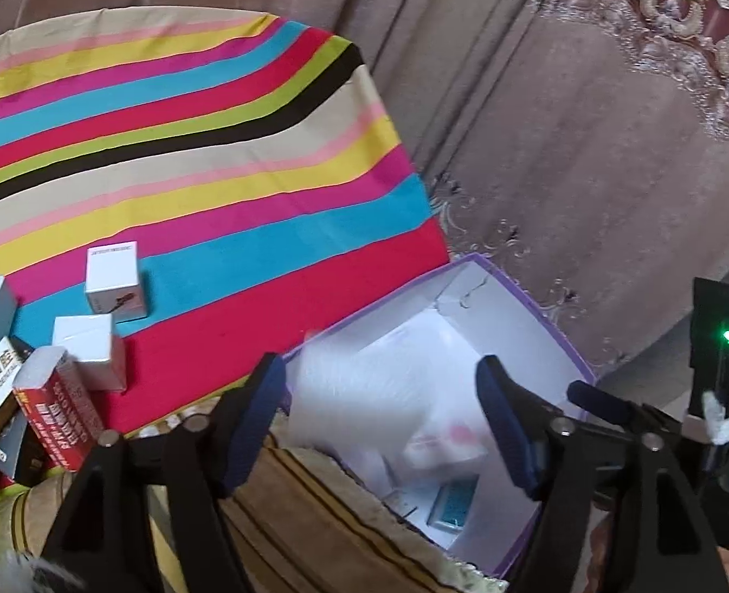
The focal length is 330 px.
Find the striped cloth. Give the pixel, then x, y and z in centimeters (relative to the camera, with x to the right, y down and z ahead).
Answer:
(187, 159), at (-21.4, -15.8, 33.6)

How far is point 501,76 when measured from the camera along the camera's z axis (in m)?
0.735

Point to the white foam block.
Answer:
(355, 393)

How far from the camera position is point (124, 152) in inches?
11.89

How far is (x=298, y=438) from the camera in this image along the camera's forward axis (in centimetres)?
19.4

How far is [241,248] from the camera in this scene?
11.26 inches

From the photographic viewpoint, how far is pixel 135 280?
183mm

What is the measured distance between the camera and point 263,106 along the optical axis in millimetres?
436

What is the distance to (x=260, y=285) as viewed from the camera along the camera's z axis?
270 mm

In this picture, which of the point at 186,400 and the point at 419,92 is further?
the point at 419,92

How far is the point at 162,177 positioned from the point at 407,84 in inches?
27.21

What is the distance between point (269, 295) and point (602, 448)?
0.249 m

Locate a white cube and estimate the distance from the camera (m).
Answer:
(114, 281), 0.174 m

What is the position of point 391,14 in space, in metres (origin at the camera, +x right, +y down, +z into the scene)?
(0.044, -0.541, 0.476)

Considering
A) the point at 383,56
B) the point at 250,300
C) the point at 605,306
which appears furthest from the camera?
the point at 605,306

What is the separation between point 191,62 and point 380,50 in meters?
0.374

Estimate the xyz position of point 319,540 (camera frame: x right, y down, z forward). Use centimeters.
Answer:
(-2.1, 11.0, 12.0)

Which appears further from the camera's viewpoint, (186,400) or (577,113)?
(577,113)

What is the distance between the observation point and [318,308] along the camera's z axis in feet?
0.912

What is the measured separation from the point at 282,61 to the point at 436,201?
70.7cm
